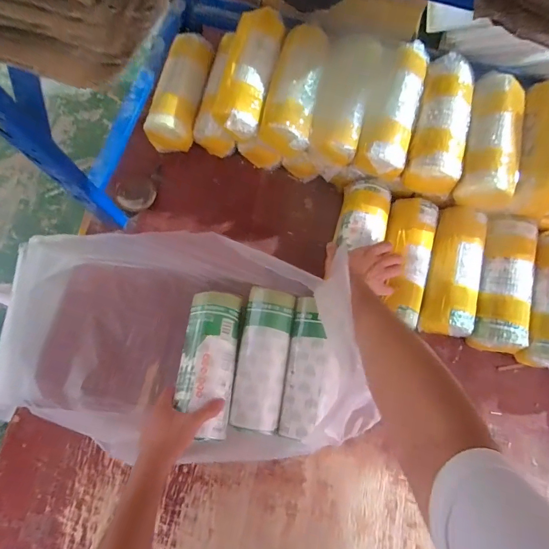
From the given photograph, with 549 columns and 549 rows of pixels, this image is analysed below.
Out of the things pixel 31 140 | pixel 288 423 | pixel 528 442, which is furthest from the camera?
pixel 528 442

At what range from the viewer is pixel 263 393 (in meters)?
0.581

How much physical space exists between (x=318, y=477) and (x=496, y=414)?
354 mm

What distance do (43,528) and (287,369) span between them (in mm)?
491

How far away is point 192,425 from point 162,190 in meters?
0.488

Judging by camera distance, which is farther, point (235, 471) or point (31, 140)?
point (235, 471)

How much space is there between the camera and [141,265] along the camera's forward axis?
65.4 centimetres

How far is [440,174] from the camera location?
23.87 inches

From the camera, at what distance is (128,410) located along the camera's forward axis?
0.627m

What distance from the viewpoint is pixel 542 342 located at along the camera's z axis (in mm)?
615

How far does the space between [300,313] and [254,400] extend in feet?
0.555

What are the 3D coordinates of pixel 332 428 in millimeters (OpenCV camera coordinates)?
(82, 218, 492)

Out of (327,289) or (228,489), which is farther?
(228,489)

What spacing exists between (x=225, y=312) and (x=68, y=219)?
130.9cm

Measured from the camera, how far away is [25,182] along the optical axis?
1.528m

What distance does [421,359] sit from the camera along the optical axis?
0.348 m

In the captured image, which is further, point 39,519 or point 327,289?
point 39,519

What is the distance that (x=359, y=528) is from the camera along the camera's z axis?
1.979ft

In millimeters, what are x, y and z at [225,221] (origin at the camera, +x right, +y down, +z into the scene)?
(-109, -116, 765)

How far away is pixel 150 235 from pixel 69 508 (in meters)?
0.490

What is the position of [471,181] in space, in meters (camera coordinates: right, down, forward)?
(0.351, -0.166, 0.619)

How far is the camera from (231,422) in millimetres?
573

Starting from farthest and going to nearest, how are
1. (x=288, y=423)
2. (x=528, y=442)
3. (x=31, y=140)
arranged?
(x=528, y=442)
(x=288, y=423)
(x=31, y=140)
